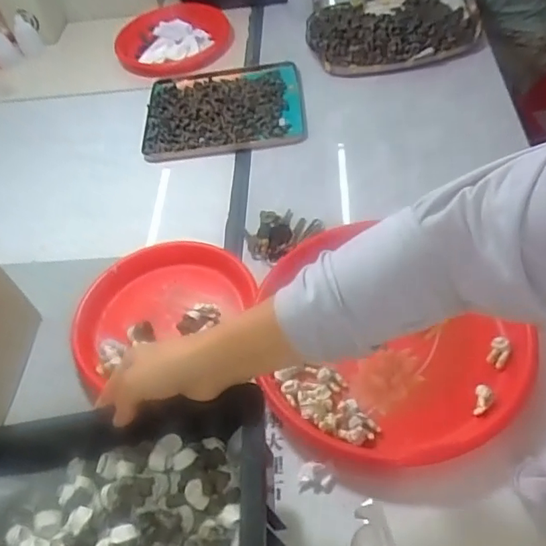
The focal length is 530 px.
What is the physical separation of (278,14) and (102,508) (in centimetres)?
99.5

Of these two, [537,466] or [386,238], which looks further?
[537,466]

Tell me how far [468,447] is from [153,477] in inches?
11.51

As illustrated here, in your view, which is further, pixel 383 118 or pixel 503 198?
pixel 383 118

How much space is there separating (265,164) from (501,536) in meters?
0.607

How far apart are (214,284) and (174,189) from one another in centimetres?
25.2

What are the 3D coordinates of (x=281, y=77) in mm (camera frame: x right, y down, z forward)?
(15, -351, 960)

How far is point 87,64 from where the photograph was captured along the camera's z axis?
1.116m

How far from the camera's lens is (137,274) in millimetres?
671

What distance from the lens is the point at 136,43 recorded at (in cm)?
104.2

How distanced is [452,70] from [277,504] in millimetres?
747

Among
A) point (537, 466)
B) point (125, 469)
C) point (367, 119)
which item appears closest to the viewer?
point (125, 469)

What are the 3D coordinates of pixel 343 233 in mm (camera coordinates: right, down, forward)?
(84, -47, 634)

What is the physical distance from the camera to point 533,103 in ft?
4.367

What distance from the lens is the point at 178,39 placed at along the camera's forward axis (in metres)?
1.060

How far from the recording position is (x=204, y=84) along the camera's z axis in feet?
3.216

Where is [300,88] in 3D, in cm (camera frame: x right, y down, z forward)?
(4.8, -32.0, 92.8)

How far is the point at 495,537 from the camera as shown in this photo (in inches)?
18.36

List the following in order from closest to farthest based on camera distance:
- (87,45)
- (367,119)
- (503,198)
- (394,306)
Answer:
(503,198) → (394,306) → (367,119) → (87,45)

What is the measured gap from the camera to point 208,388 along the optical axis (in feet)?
1.376

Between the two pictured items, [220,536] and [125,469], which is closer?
[220,536]

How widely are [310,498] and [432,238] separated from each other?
0.293 m

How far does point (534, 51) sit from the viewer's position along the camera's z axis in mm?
1215
